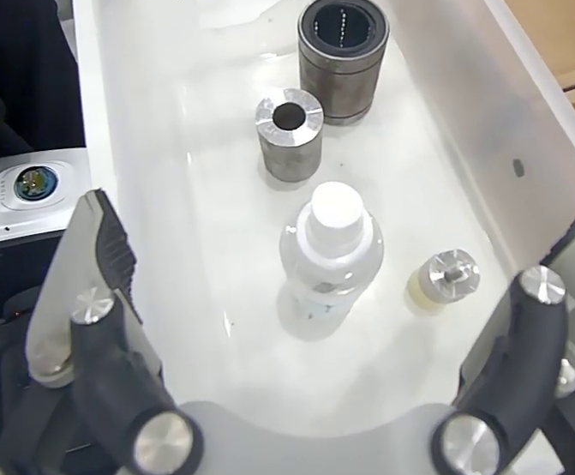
depth at the dark cylindrical bearing near (343, 61) - 20.2 centimeters.
range to the small silver knob near (452, 278) - 19.4 centimeters.
camera-to-point at (445, 56) distance - 23.0 centimeters.
depth to the point at (386, 352) - 23.3 centimeters.
front-most of the point at (526, 78), the point at (9, 363) - The point at (526, 78).
more distant of the point at (516, 159) / the point at (275, 4) - The point at (275, 4).
distance from the dark cylindrical bearing near (343, 61) to the small silver knob near (452, 278) - 12.3 centimeters.
